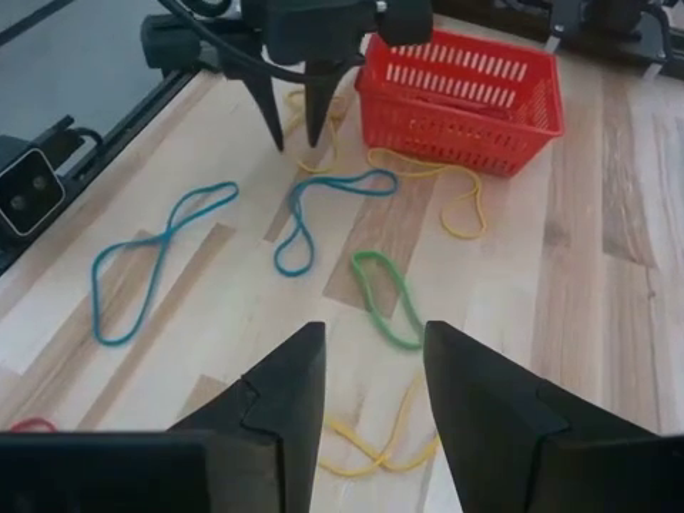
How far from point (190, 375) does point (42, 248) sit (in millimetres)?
134

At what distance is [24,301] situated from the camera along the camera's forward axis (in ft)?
0.878

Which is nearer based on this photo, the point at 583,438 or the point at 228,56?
the point at 583,438

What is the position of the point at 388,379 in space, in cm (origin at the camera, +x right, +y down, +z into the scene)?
(2.6, 7.1, 26.6)

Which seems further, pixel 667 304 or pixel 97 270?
pixel 667 304

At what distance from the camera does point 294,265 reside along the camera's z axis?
0.305 m

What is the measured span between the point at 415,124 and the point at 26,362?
29.8 centimetres

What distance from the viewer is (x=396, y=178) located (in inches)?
14.34

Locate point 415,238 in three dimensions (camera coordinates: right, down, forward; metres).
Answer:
(0.052, -0.013, 0.330)

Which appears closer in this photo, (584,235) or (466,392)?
(466,392)

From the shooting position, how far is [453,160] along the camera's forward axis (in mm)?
378

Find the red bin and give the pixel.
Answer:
[460, 97]

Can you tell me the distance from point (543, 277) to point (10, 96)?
6.338 feet

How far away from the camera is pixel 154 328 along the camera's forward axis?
26.8 cm

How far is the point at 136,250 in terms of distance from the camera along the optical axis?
0.977 ft

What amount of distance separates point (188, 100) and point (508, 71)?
0.278 meters

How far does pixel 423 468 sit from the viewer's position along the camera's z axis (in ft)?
0.787

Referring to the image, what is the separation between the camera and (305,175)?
1.162 ft
